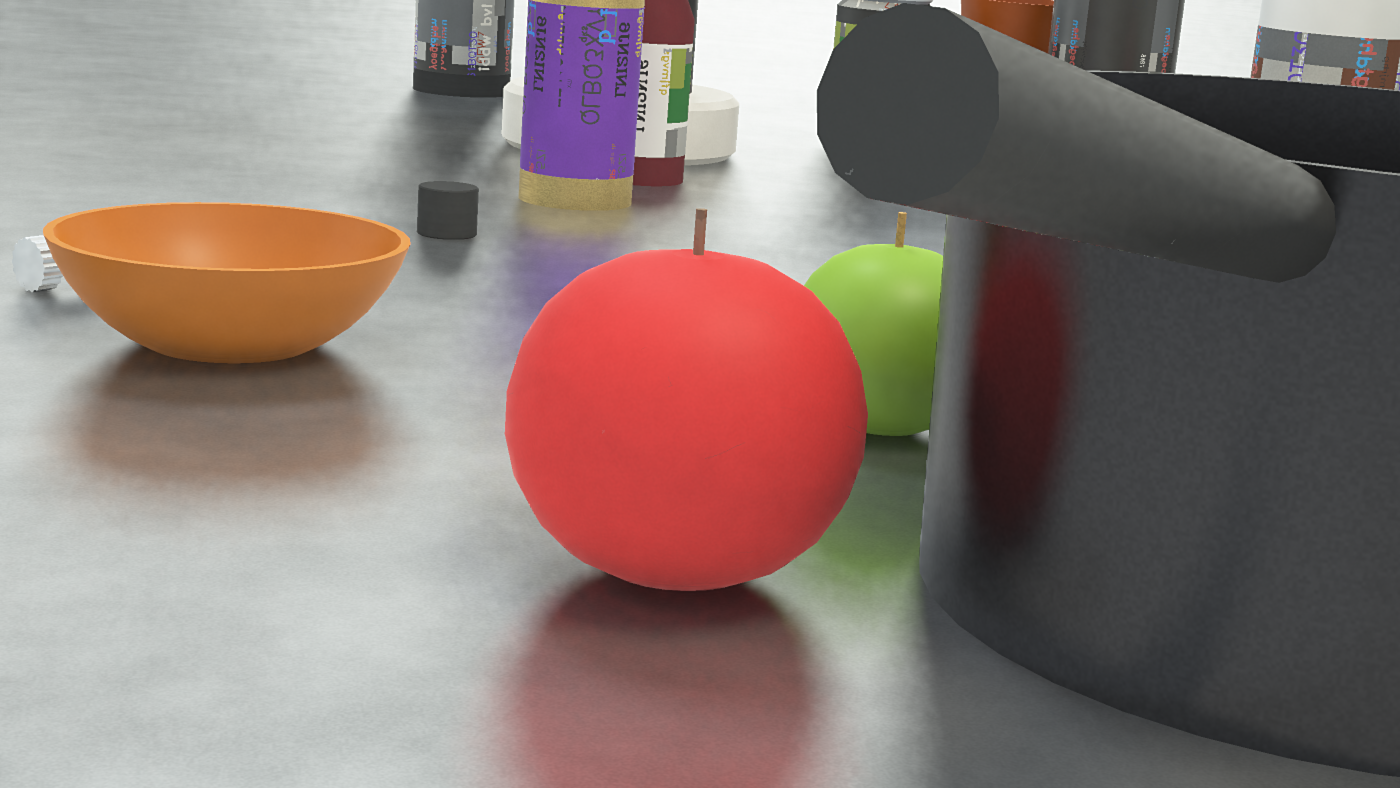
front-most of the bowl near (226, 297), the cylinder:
the bowl
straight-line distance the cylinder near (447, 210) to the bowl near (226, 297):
25.9 cm
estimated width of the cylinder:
2.5 cm
